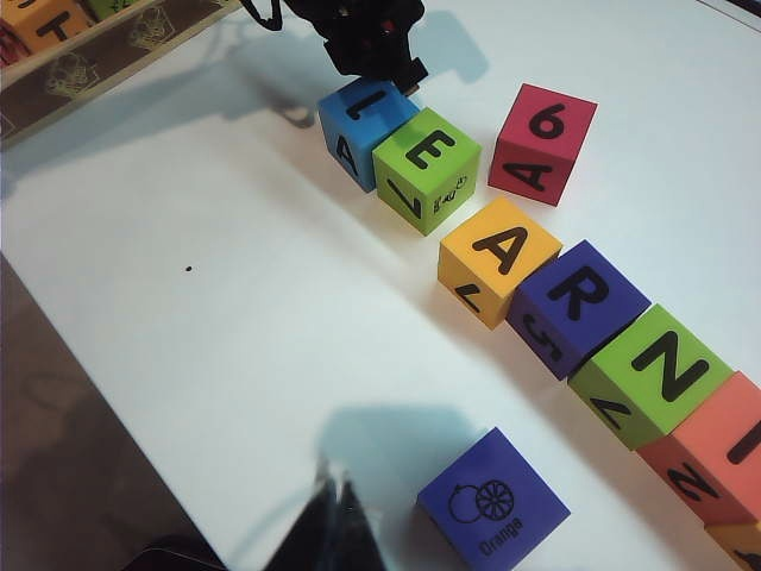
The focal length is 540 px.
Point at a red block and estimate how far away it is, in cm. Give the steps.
Location: (543, 143)
Edge pixels: (501, 128), (577, 157)
Size in pixels = √((577 - 501)² + (157 - 128)²) = 81 px
Physical size ≈ 5.1 cm
Distance from the camera = focal length · physical size / size in pixels = 540 · 5.1 / 81 = 34.0 cm
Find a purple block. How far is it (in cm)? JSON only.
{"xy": [492, 504], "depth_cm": 25.5}
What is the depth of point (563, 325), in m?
0.29
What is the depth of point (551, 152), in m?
0.34
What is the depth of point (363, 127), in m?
0.35
